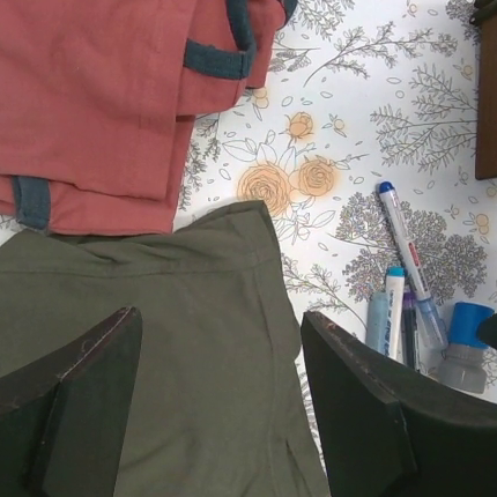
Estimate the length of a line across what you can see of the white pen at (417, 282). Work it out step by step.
Actual size ≈ 13.5 cm
Edge pixels: (386, 182), (439, 348)
Apparent size = sqrt((439 - 386)^2 + (348 - 182)^2) = 174 px
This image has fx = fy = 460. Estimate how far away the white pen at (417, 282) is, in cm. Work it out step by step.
Depth = focal length * actual size / apparent size = 460 * 13.5 / 174 = 35.7 cm
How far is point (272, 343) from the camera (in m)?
0.30
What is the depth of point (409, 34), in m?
0.34
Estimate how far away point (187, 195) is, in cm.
31.9
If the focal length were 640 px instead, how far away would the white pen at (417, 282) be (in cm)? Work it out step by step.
Depth = focal length * actual size / apparent size = 640 * 13.5 / 174 = 49.7 cm
